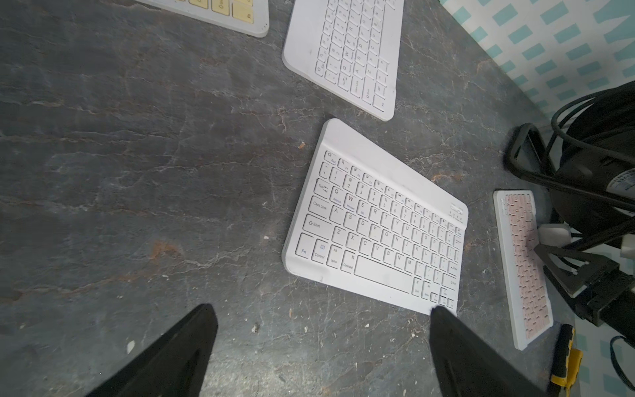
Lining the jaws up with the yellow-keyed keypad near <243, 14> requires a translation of 2.7 inches to the left and 5.2 inches up.
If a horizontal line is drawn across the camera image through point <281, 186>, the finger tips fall below it.
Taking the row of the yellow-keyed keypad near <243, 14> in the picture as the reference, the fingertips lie below it.
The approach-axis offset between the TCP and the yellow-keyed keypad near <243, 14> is 7.4 inches.
